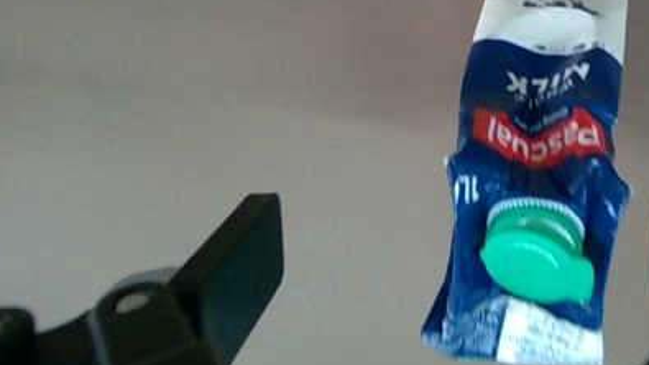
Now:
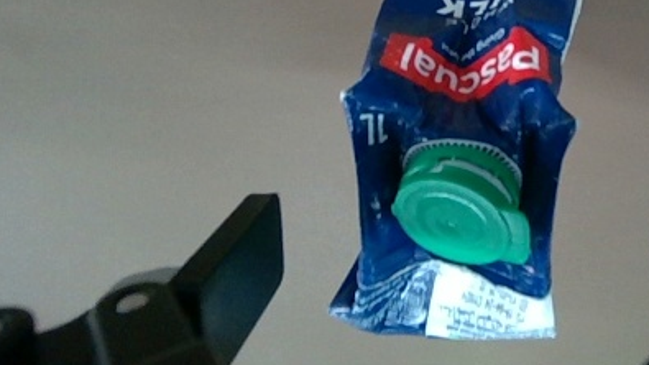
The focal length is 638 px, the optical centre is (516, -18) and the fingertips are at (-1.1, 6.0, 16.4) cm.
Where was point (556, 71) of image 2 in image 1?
[610, 144]
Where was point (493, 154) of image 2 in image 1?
[563, 212]
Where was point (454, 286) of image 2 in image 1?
[521, 319]
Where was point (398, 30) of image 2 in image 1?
[479, 105]
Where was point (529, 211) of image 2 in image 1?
[592, 260]
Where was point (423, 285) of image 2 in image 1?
[495, 317]
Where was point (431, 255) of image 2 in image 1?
[505, 293]
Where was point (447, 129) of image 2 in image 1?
[527, 190]
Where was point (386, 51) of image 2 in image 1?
[476, 125]
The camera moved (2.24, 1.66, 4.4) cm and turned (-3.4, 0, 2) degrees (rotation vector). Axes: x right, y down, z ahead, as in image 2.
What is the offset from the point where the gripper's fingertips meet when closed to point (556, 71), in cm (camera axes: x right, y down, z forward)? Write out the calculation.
In image 1: (610, 144)
Lens distortion: small
Without the rotation = (610, 144) rotated by (3.4, 0, -2) degrees = (614, 101)
Disparity in x = 614 - 556 = 58 px
Pixels from centre = 614 - 516 = 98 px
Depth = (focal length * move right - pixels from centre * move ahead) / disparity = (638 * 2.24 - 98 * 4.4) / 58 = (1429.12 - 431.2) / 58 = 997.92 / 58 = 17.2 cm
Right of the camera = (x - centre x) * depth / focal length = (556 - 516) * 17.2 / 638 = 1.1 cm
Down from the camera = (y - centre y) * depth / focal length = (71 - (-18)) * 17.2 / 638 = 2.4 cm
Offset = (right, down, depth) - fingertips = (1.1, 2.4, 17.2) - (-1.1, 6.0, 16.4) = (2.2, -3.6, 0.8) cm
Between the fingers? no
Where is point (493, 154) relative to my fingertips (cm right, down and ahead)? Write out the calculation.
In image 1: (563, 212)
Lens distortion: small
Without the rotation = (563, 212) rotated by (3.4, 0, -2) degrees = (569, 168)
Disparity in x = 569 - 493 = 76 px
Pixels from centre = 569 - 516 = 53 px
Depth = (focal length * move right - pixels from centre * move ahead) / disparity = (638 * 2.24 - 53 * 4.4) / 76 = (1429.12 - 233.2) / 76 = 1195.92 / 76 = 15.7 cm
Right of the camera = (x - centre x) * depth / focal length = (493 - 516) * 15.7 / 638 = -0.6 cm
Down from the camera = (y - centre y) * depth / focal length = (154 - (-18)) * 15.7 / 638 = 4.2 cm
Offset = (right, down, depth) - fingertips = (-0.6, 4.2, 15.7) - (-1.1, 6.0, 16.4) = (0.5, -1.8, -0.7) cm
Between the fingers? maybe
